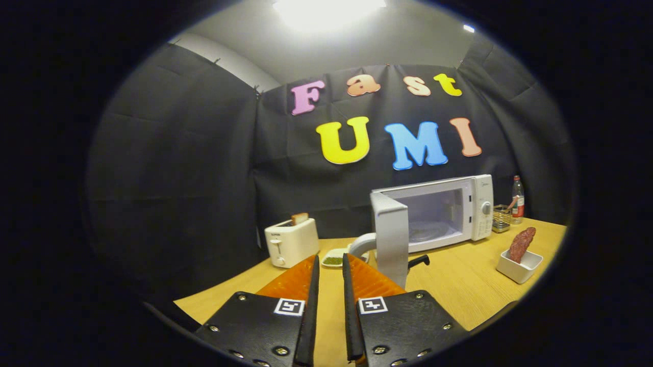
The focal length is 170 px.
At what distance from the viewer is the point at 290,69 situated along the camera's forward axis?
1.868 m

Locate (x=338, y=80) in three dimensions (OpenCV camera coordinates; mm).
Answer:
(56, -949, 999)

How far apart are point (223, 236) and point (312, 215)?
21.02 inches

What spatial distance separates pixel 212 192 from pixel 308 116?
0.807 m

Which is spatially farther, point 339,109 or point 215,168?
point 339,109

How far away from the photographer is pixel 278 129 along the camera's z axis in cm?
104.9

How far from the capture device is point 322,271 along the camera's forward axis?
1.483 feet

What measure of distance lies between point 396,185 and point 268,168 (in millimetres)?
790

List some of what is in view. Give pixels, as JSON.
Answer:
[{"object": "bench", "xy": [459, 285]}]

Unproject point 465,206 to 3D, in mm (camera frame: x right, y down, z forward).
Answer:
(408, 56, 390)

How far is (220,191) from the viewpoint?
77.9cm

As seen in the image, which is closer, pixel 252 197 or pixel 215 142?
pixel 215 142

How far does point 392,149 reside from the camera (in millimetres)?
856

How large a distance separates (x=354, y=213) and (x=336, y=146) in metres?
0.456

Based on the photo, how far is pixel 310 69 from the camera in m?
1.909

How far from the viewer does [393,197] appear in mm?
451

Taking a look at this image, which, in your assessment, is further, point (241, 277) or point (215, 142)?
point (215, 142)

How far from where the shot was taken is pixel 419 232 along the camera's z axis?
539 millimetres
